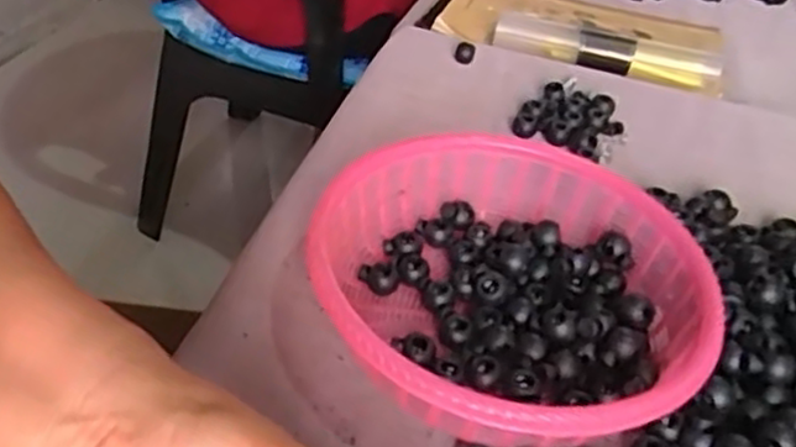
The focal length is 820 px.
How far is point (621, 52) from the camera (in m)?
0.566
